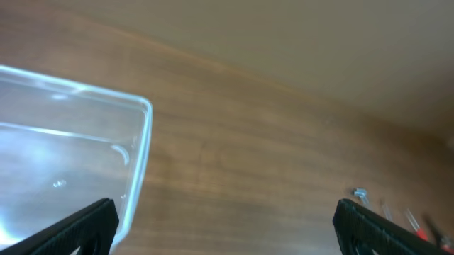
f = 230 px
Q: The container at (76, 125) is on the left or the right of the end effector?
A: That's left.
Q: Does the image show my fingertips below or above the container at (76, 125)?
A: In the image, the fingertips are below the container at (76, 125).
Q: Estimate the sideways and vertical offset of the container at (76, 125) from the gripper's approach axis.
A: Go 23.7 centimeters to the left and 8.1 centimeters down.
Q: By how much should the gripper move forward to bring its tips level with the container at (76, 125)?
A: That'd be 25.2 centimeters.
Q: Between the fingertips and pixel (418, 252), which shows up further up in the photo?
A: In the photo, the fingertips appear further up.
